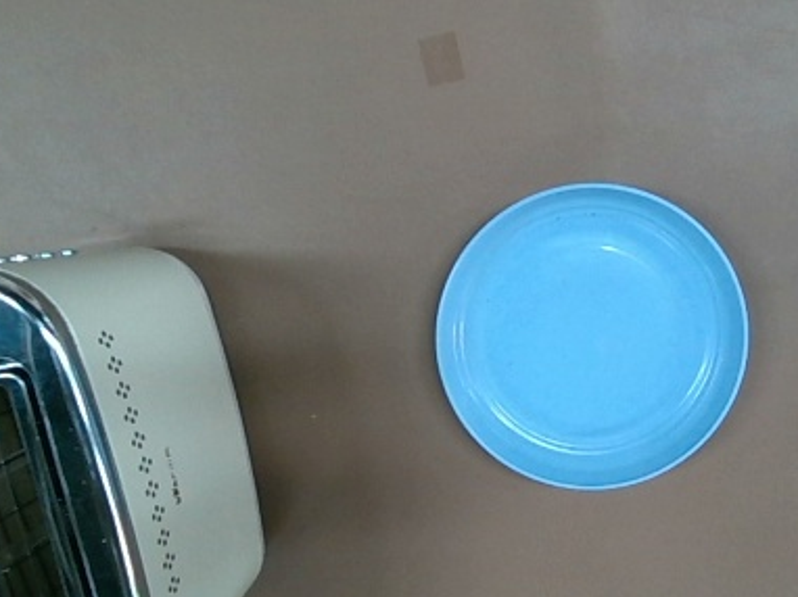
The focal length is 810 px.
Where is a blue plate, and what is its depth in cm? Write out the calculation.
Position in the image: (594, 320)
Edge pixels: (437, 337), (746, 337)
Span in the image = 746 - 437 = 309 px
Real span ≈ 19.8 cm
Depth = focal length × real span / span in the image = 810 × 19.8 / 309 = 51.9 cm
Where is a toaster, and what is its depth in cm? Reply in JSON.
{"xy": [59, 383], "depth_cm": 36.6}
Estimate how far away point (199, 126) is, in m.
0.522
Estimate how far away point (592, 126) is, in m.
0.516
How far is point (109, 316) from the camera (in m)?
0.407
